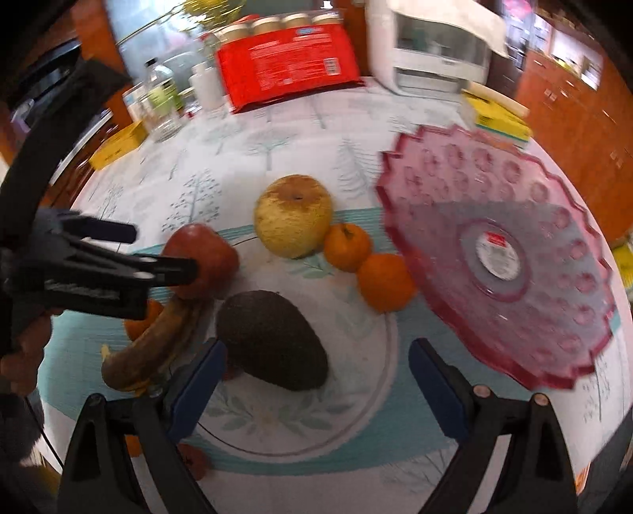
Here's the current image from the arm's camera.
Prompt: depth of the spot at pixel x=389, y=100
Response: Around 0.382 metres

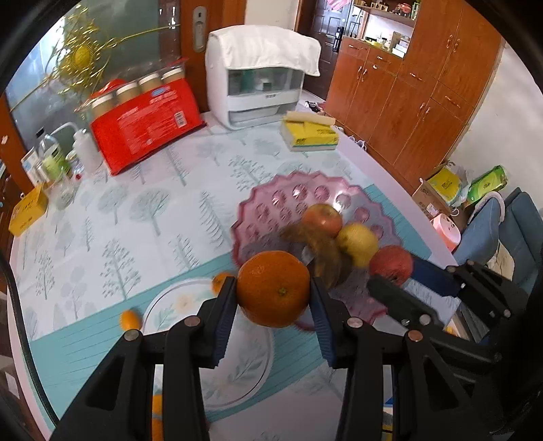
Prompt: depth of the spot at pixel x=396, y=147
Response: Around 1.526 metres

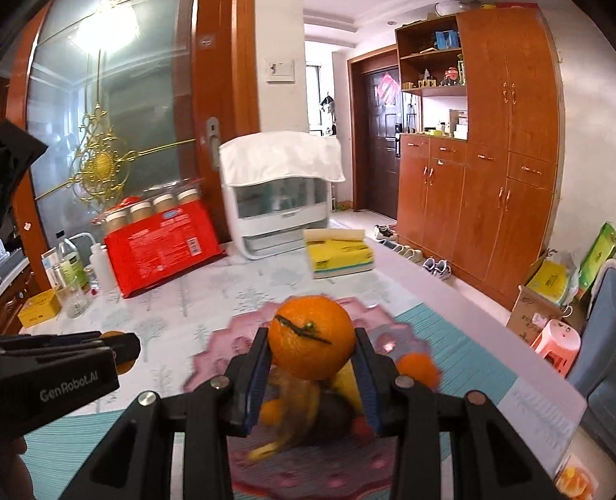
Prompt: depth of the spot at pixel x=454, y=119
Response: Around 1.509 metres

